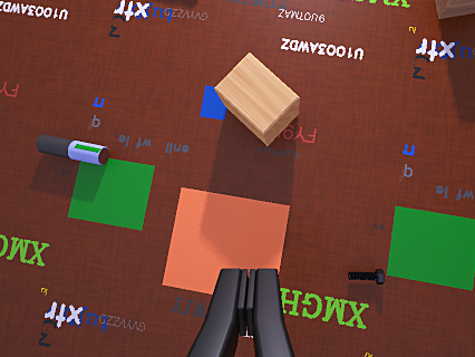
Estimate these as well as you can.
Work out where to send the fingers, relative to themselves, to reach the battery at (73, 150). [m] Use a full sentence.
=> The fingertips will meet the battery at (73, 150) after a gripper-frame move of 0.139 m left, 0.004 m up and 0.127 m forward.
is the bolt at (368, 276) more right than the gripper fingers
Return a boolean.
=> true
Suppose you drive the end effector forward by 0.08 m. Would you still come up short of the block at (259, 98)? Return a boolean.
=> true
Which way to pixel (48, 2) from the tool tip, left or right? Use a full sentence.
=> Pixel (48, 2) lies to the gripper's left.
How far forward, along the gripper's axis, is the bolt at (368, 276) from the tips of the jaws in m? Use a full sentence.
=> The approach depth from the fingertips to the bolt at (368, 276) is about 0.077 m.
